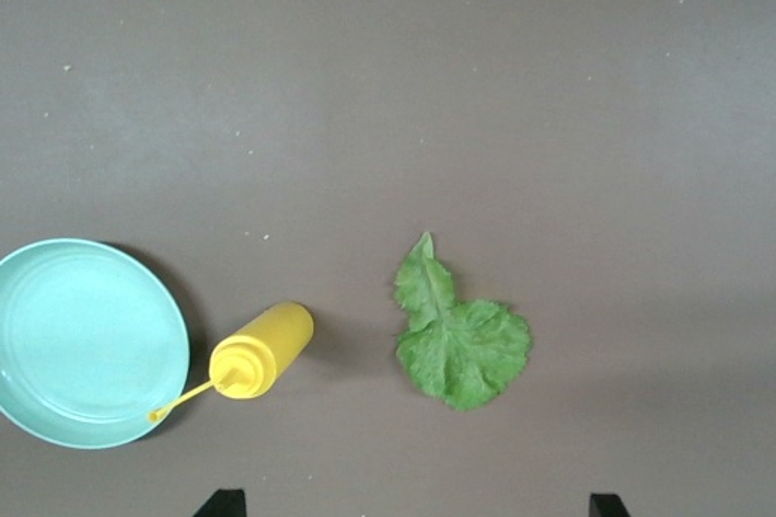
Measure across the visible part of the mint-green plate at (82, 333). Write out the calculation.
True size ≈ 19.6 cm
Edges: (82, 240), (82, 446)
Apparent size = 446 − 240 = 206 px
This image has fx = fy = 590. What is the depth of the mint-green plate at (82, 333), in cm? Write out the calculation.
Depth = focal length × true size / apparent size = 590 × 19.6 / 206 = 56.1 cm
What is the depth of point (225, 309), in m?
0.549
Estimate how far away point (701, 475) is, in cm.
58.2
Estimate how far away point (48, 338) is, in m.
0.546
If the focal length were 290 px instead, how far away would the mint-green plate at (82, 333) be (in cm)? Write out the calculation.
Depth = focal length × true size / apparent size = 290 × 19.6 / 206 = 27.6 cm
